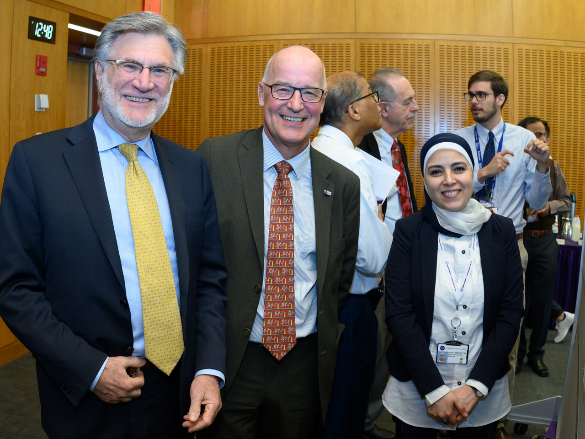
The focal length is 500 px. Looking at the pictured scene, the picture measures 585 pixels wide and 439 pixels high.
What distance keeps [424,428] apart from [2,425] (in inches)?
105

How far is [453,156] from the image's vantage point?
6.75 ft

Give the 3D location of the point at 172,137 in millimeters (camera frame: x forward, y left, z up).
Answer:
(7250, 1762, 1204)

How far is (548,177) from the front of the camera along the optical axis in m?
3.42

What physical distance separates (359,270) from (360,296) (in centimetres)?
17

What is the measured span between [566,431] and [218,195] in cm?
151

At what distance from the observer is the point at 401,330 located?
197 cm

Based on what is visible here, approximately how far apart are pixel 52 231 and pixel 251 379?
89 centimetres

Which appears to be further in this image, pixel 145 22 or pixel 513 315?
pixel 513 315

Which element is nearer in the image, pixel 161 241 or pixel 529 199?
pixel 161 241

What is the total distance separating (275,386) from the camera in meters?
1.85

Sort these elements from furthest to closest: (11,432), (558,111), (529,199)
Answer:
(558,111)
(529,199)
(11,432)

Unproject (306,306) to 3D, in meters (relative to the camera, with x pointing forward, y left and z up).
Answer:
(1.91, -0.05, -0.33)

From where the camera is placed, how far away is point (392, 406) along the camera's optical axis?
81.3 inches

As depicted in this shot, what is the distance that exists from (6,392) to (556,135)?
6736 mm

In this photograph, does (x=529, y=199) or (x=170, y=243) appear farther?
(x=529, y=199)

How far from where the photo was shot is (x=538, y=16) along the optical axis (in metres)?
6.45

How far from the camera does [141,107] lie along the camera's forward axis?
1561 mm

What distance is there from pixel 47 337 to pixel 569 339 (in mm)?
5247

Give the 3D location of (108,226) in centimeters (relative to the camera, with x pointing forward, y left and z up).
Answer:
(142, 53, -2)

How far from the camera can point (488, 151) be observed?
12.2 feet

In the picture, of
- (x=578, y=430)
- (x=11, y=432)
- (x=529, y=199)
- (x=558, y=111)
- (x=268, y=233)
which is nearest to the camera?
(x=578, y=430)

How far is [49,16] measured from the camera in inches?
181
